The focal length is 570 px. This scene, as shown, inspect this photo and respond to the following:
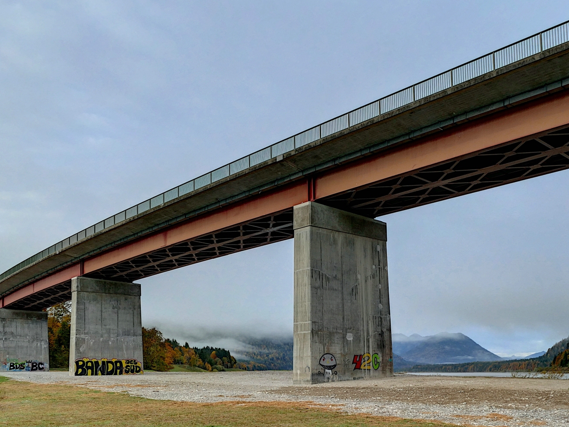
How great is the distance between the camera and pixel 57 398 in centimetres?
2616

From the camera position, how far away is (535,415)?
16.1m

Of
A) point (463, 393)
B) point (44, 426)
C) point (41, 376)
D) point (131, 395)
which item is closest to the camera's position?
point (44, 426)

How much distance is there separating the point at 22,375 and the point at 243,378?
31.7 meters

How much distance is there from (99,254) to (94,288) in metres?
4.14

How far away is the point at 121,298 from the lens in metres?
64.9

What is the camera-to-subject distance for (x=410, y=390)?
1005 inches

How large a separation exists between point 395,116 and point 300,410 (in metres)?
16.2

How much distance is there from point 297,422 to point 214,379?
27066 millimetres

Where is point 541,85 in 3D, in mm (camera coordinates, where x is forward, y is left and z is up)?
(24697, -11295, 5618)

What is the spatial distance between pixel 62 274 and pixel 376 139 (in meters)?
50.5

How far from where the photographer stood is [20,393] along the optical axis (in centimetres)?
2968

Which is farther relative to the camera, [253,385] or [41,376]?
[41,376]

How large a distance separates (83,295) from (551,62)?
173ft

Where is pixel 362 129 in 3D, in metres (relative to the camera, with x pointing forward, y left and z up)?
(30.61, -4.23, 4.56)

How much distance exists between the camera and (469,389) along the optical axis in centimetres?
2396

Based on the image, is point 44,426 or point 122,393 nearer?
point 44,426

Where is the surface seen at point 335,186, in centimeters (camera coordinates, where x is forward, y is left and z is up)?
(3469, -315, 162)

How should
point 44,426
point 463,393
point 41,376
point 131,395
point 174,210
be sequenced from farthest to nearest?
1. point 41,376
2. point 174,210
3. point 131,395
4. point 463,393
5. point 44,426

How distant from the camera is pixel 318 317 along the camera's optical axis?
1313 inches

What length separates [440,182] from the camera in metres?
32.8

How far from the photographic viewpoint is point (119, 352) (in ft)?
204

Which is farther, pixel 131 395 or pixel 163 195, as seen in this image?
pixel 163 195
